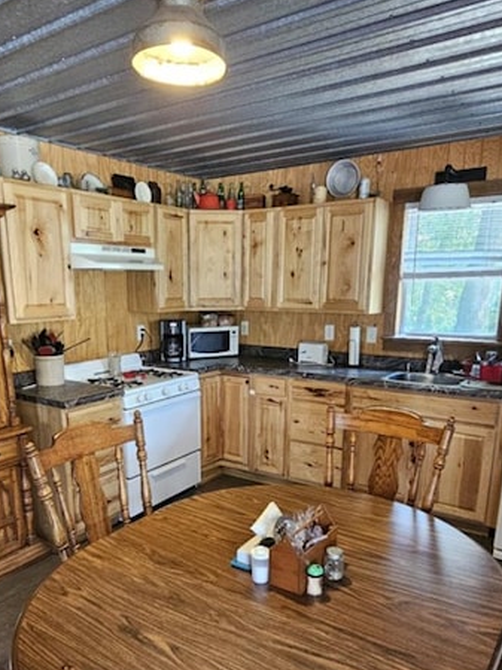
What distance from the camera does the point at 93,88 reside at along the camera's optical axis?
2.63 metres

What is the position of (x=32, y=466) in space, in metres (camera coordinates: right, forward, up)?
(-0.74, 1.64, -0.45)

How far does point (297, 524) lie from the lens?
1.39m

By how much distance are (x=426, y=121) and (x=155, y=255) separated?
1.92m

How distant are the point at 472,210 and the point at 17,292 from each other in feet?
9.95

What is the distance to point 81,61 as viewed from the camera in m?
2.34

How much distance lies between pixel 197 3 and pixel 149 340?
2.81 meters

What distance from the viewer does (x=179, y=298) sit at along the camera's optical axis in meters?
4.18

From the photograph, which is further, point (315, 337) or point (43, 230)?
point (315, 337)

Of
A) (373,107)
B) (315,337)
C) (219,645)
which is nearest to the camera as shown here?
(219,645)

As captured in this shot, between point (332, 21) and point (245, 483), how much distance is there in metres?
3.13

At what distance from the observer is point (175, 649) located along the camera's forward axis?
1.06m

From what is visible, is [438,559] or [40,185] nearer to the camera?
[438,559]

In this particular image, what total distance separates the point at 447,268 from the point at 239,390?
1.77 metres

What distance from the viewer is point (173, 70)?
1792 millimetres

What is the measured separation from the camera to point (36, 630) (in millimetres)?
1110

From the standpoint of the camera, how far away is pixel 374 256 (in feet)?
12.8

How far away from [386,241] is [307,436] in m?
1.56

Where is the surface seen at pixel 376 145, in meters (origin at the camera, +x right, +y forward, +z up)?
(0.83, 3.85, 1.25)

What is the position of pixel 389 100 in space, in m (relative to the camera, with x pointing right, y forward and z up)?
(0.69, 2.93, 1.16)

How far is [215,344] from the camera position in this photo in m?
4.49

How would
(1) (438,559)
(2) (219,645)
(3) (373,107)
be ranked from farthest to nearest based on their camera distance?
(3) (373,107), (1) (438,559), (2) (219,645)

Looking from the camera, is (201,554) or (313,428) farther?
(313,428)
